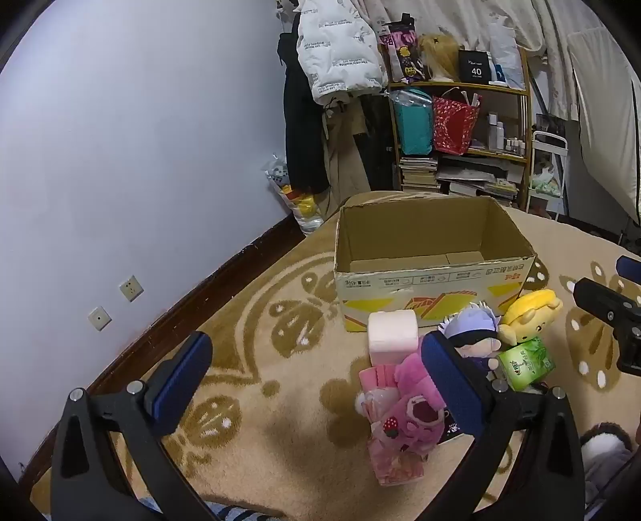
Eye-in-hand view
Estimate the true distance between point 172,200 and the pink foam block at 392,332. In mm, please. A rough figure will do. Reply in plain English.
~1019 mm
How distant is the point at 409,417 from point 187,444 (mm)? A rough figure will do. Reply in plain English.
I'd say 260 mm.
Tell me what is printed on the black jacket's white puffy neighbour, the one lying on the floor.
The white puffy jacket is hanging, not on the floor.
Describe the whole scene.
An open cardboard box sits on a tan patterned blanket beside a pile of colourful plush toys and small items. Behind it are hanging clothes and a shelf crowded with bags, bottles and papers, with a plain pale wall on the left. Black gripper arms with blue pads reach in from the edges.
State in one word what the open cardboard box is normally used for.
Storage
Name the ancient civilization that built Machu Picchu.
The Inca civilization built Machu Picchu in the 15th century.
